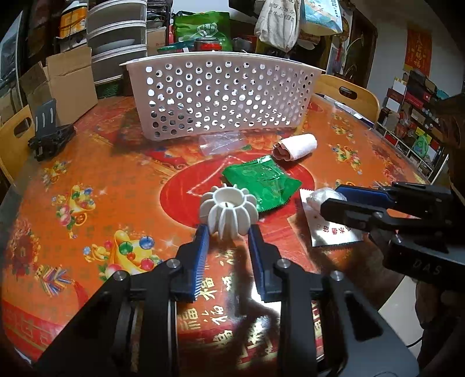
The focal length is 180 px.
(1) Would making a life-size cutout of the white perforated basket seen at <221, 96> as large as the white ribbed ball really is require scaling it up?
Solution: no
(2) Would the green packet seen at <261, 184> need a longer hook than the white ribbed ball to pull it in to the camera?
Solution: yes
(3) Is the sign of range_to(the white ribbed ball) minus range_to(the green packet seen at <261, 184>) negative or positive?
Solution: negative
